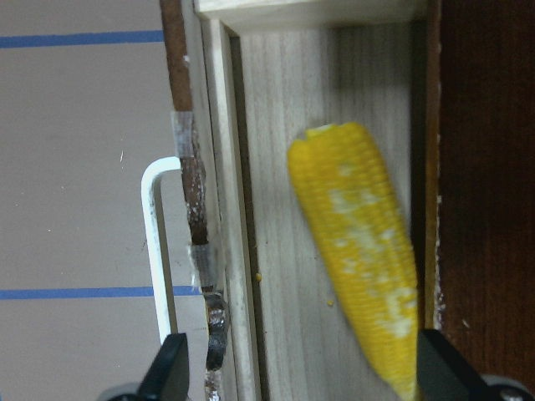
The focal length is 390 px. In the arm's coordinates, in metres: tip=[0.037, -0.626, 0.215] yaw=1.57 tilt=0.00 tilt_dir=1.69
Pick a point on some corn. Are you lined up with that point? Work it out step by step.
Corn: pixel (359, 250)
Spot straight below the gripper: (290, 279)
Offset right in the picture ~ 0.037 m
Offset up in the picture ~ 0.026 m
Picture right, in the arm's axes = (cos(yaw), sin(yaw)) = (cos(1.57), sin(1.57)) = (0.001, 1.000)
Picture up, in the arm's axes = (-sin(yaw), cos(yaw)) = (-1.000, 0.001)
Move = offset right * picture right + offset up * picture up = 0.037 * (0.001, 1.000) + 0.026 * (-1.000, 0.001) = (-0.026, 0.037) m
New position = tip + move = (0.037, -0.626) + (-0.026, 0.037) = (0.011, -0.589) m
Distance to move = sqrt((-0.026)**2 + 0.037**2) = 0.045 m
Lined up (within 0.02 m)? 0.045 >= 0.02, so no
